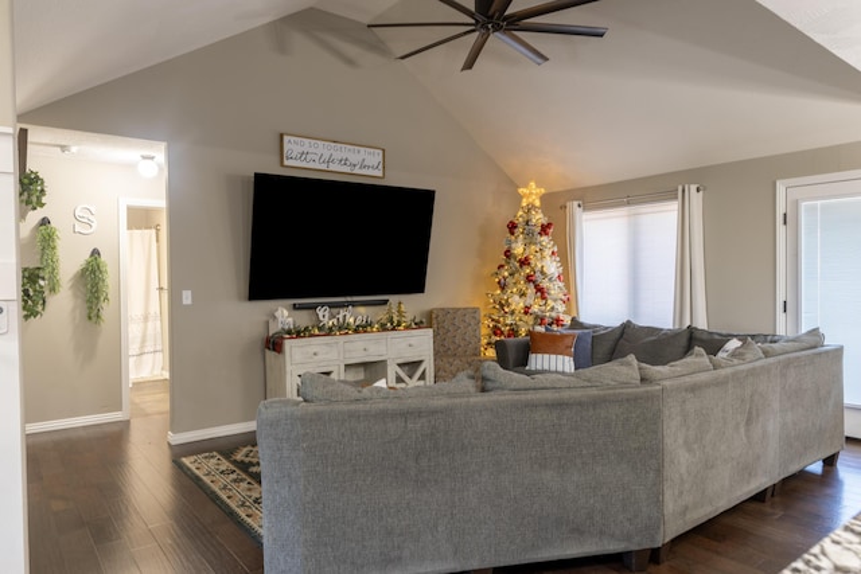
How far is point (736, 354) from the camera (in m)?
3.158
